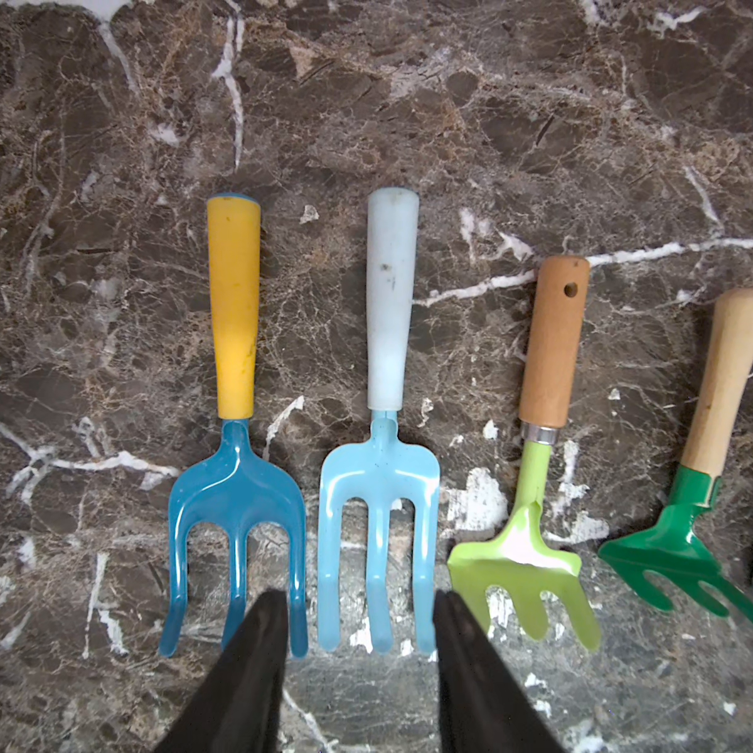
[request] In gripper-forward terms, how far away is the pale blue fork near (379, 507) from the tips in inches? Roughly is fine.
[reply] 4 inches
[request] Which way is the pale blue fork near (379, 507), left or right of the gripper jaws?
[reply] right
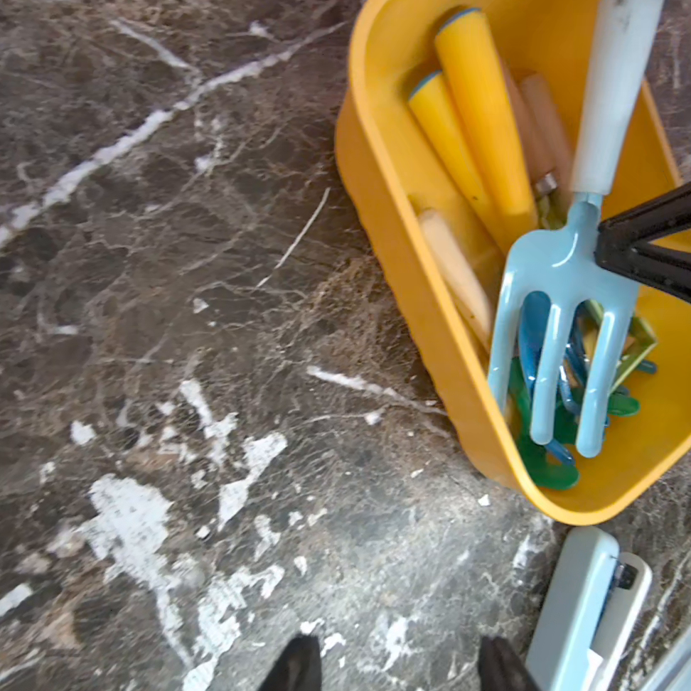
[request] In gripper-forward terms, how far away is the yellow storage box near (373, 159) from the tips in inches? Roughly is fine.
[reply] 6 inches
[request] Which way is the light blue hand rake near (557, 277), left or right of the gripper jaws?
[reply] right
